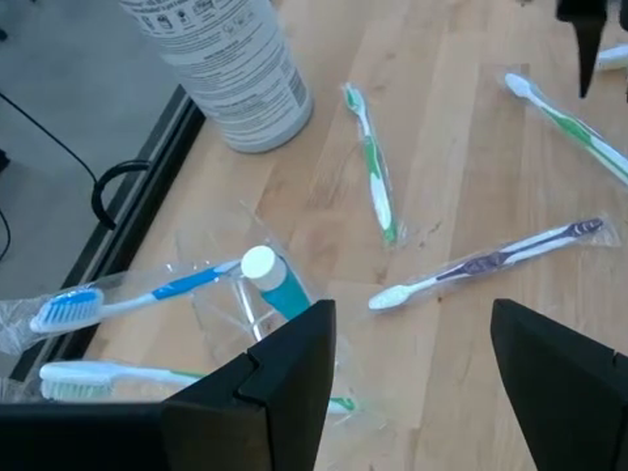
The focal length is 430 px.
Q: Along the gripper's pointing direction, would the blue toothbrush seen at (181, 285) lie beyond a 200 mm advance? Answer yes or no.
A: No
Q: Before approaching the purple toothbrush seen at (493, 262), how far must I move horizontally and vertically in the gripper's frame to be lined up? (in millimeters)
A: 79 mm to the right, 68 mm down
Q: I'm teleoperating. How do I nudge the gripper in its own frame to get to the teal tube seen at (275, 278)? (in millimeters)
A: 70 mm to the left, 55 mm down, 139 mm forward
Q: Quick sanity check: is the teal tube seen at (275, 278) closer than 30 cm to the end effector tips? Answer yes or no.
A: Yes
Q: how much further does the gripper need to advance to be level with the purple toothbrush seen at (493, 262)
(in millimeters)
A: 194 mm
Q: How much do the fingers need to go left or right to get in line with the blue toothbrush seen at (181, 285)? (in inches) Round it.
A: 5 in to the left
